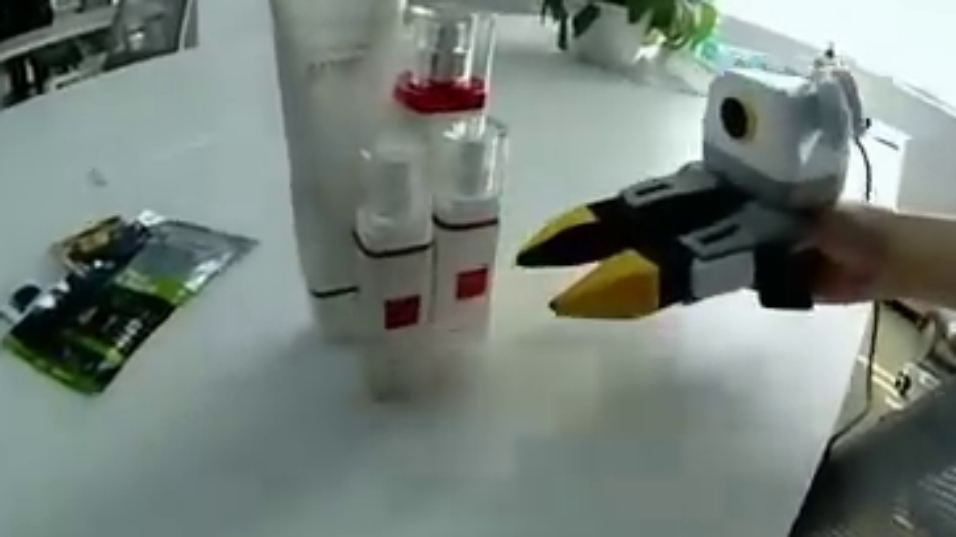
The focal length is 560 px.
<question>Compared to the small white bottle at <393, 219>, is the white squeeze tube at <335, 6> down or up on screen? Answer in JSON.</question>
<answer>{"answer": "up"}</answer>
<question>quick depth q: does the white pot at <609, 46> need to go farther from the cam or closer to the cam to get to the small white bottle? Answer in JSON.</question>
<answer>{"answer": "closer"}</answer>
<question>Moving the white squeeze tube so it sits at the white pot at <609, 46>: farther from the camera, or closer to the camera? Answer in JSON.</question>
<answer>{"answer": "farther"}</answer>
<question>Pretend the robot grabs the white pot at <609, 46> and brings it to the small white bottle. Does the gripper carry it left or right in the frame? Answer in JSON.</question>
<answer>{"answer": "left"}</answer>
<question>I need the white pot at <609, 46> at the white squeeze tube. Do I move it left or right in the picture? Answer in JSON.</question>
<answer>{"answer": "left"}</answer>
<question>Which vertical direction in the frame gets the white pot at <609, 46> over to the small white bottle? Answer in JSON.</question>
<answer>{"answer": "down"}</answer>
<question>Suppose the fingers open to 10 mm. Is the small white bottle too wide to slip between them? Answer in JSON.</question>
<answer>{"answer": true}</answer>
